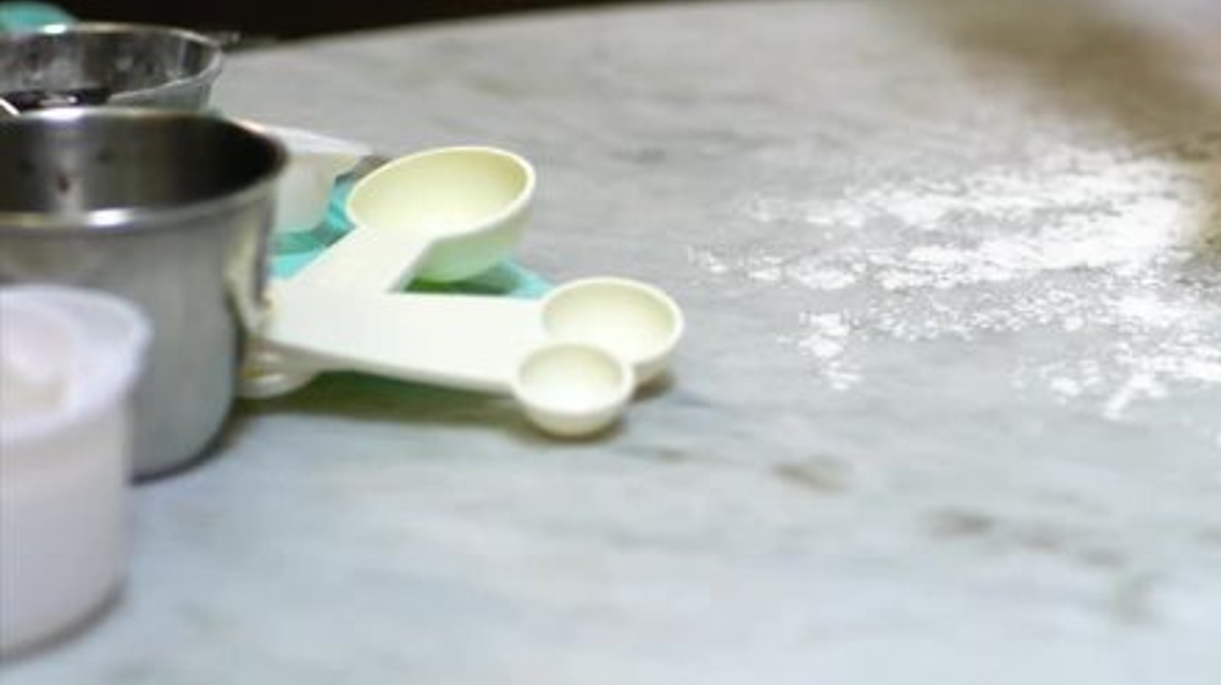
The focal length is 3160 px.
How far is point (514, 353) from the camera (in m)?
0.853
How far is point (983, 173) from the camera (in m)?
1.085
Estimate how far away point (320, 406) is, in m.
0.862
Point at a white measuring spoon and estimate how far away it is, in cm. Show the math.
Pixel: (492, 345)
Endpoints: (265, 328), (670, 356)
Apparent size = sqrt((670 - 265)**2 + (356 - 328)**2) = 406 px
Physical size ~ 11.0 cm
Depth = focal length * physical size / apparent size = 3160 * 11.0 / 406 = 85.6 cm
